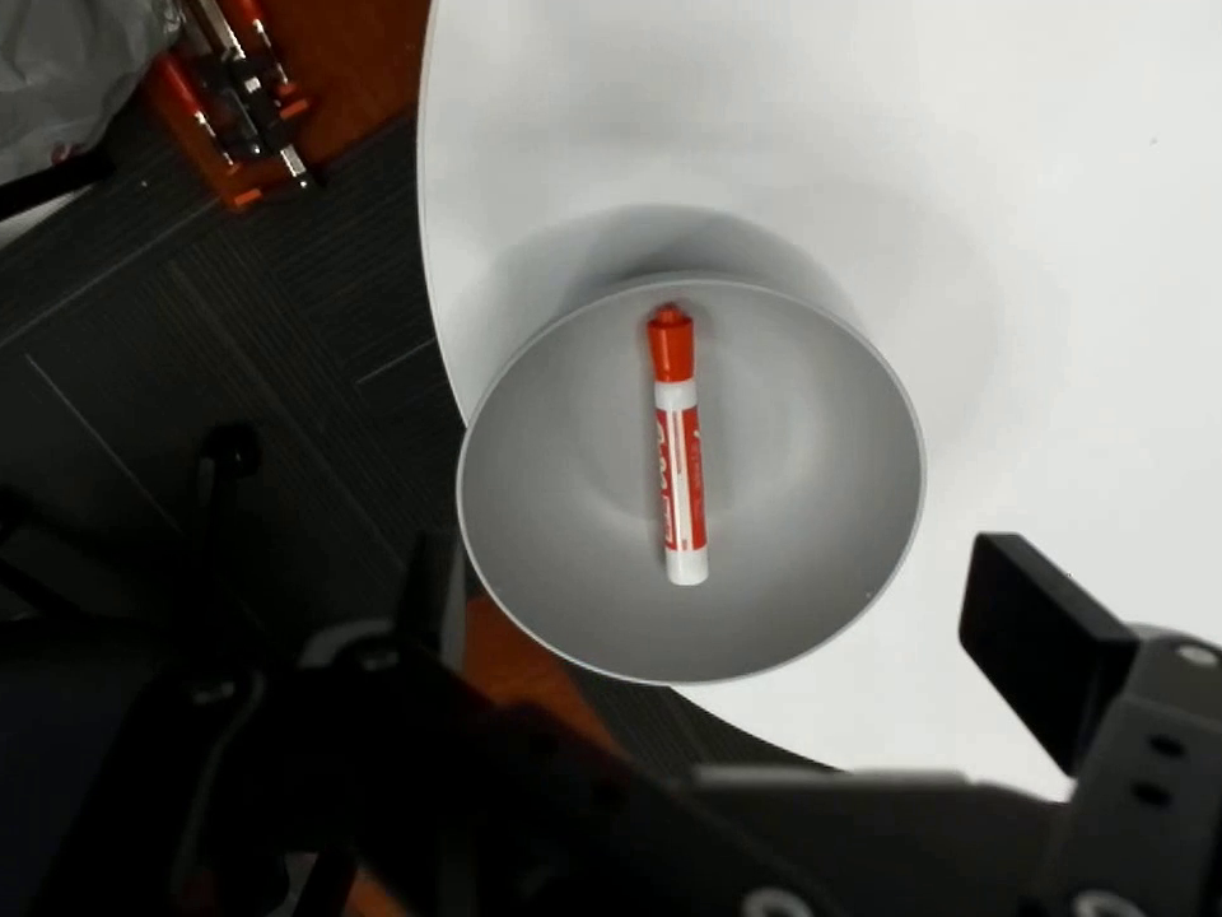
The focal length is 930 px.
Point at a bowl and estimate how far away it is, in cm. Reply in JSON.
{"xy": [821, 549], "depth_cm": 39.7}
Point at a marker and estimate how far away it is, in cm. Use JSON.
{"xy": [682, 460], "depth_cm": 38.8}
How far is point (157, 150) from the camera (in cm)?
106.6
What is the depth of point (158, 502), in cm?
127.7
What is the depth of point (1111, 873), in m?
0.07
